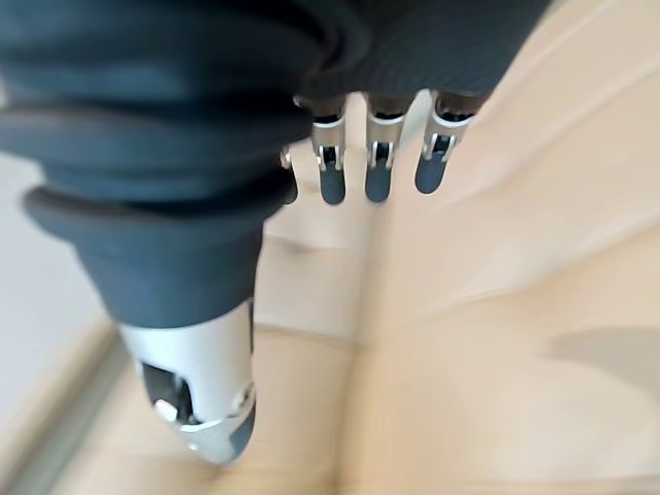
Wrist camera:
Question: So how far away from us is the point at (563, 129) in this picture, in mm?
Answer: Roughly 418 mm

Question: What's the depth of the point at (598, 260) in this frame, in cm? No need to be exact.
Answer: Roughly 31 cm

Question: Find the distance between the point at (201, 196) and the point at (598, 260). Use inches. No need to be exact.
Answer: Roughly 16 in

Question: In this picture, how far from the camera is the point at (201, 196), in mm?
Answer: Roughly 49 mm

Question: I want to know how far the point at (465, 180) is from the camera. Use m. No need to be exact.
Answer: Roughly 0.53 m

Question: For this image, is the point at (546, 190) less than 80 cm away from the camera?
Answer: Yep

